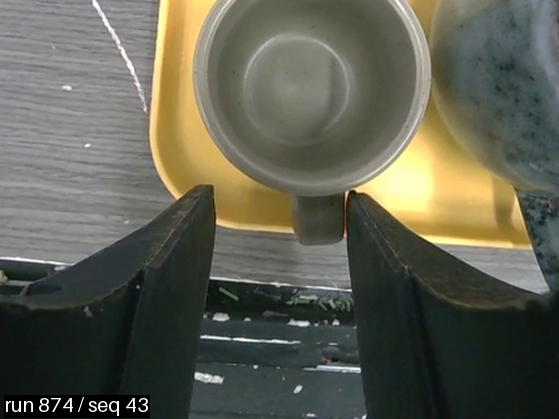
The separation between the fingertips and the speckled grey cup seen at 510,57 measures 7.6 cm.
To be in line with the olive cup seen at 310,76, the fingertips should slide 1.1 cm right.
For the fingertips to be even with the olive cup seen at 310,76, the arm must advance 5.1 cm.
